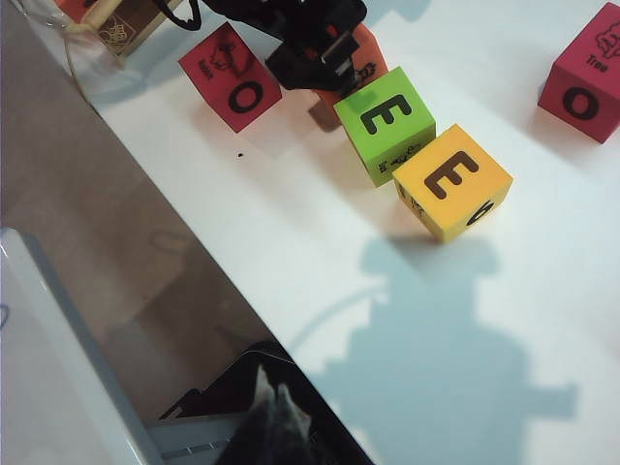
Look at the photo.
(1) In this image, is the lime green block at x=388, y=123 less than 34 centimetres from the tips of the fingers?
Solution: yes
(2) Check whether the end effector's approach axis comes within 2.5 centimetres of the magenta block at x=231, y=79.
Solution: no
(3) If I wanted my jaws lined up with the yellow-orange block at x=450, y=184, how far would I slide sideways?
Solution: 8.7 centimetres to the right
(4) What's the forward offset of the magenta block at x=231, y=79 from the fingertips along the tool axis?
Solution: 27.8 centimetres
